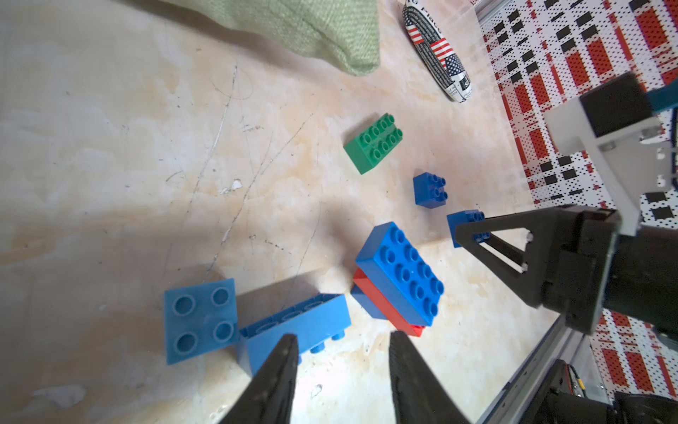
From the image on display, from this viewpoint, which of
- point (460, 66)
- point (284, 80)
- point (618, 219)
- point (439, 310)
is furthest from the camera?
point (460, 66)

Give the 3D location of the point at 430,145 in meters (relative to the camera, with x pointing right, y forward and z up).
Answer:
(0.121, 0.325, 0.082)

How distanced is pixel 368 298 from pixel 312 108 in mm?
161

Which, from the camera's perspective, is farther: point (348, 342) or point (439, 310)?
point (439, 310)

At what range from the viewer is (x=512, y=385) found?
1.007 ft

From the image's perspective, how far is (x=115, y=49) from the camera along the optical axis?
0.457 ft

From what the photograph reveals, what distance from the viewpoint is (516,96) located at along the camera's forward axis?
605 mm

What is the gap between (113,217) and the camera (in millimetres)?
123

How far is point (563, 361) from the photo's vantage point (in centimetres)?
39.3

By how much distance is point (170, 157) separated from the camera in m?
0.143

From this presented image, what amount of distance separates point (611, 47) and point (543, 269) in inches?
24.17

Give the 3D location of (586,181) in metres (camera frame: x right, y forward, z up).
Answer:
(0.531, 0.516, 0.058)

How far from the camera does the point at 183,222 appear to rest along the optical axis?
14.0 centimetres

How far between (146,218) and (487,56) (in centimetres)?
74.3

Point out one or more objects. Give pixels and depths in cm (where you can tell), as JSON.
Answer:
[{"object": "square light blue brick", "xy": [200, 319], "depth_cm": 11.9}, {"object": "long light blue brick", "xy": [293, 327]}]

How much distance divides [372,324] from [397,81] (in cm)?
27.6

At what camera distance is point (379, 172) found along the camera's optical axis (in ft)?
0.822

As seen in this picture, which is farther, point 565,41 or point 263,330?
point 565,41
